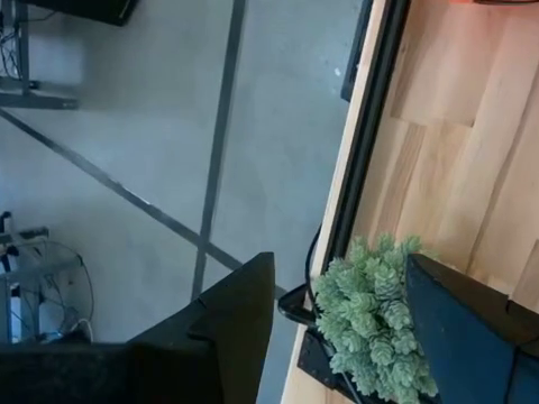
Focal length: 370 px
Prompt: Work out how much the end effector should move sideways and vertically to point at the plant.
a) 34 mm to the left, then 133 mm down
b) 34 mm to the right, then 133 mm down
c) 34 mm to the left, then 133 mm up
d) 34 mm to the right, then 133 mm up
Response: b

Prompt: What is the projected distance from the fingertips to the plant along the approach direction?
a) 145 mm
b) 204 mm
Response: a

